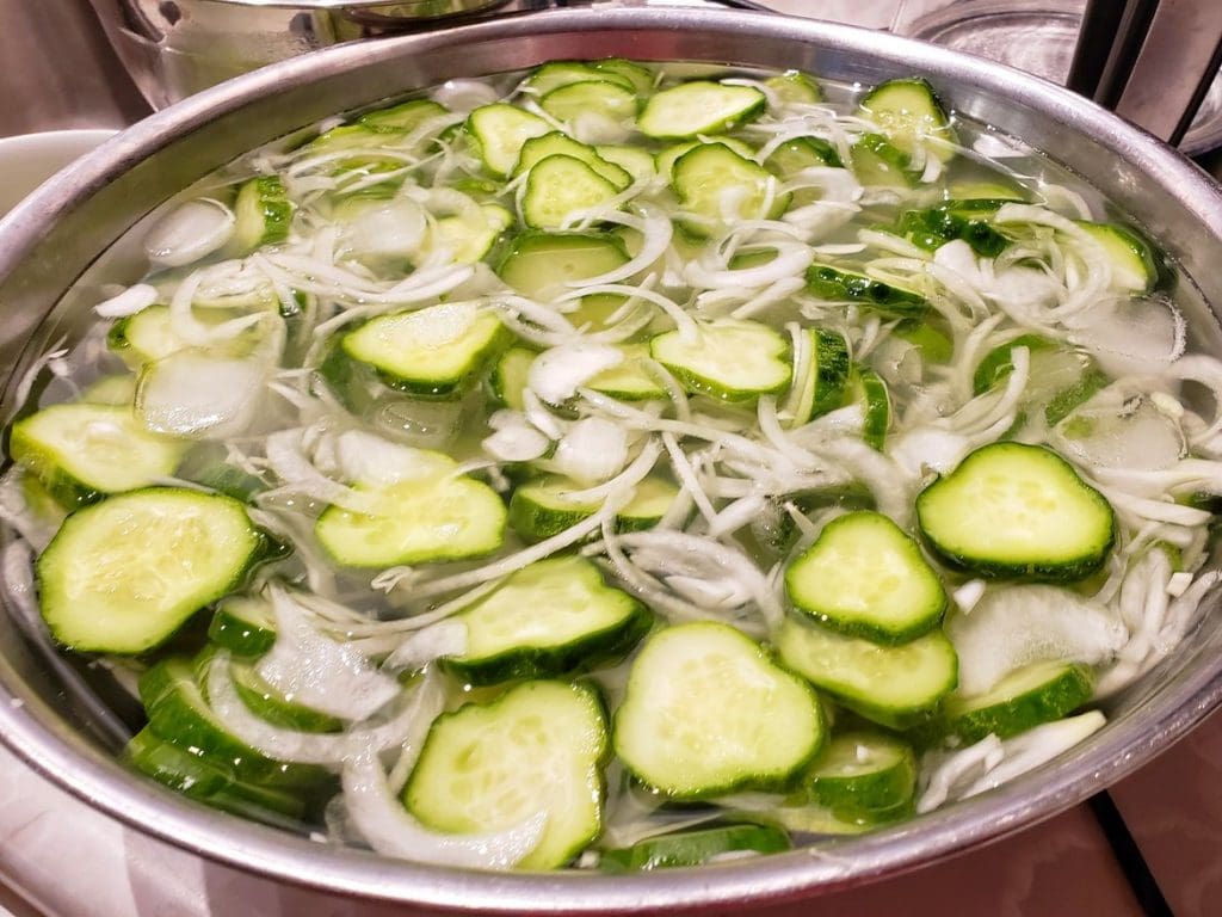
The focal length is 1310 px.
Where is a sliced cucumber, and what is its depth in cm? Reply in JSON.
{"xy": [142, 566], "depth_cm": 28.8}
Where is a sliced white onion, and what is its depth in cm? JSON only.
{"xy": [420, 838], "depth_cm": 25.4}
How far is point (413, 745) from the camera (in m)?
0.272
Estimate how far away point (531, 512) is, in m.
0.301
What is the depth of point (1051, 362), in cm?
34.8
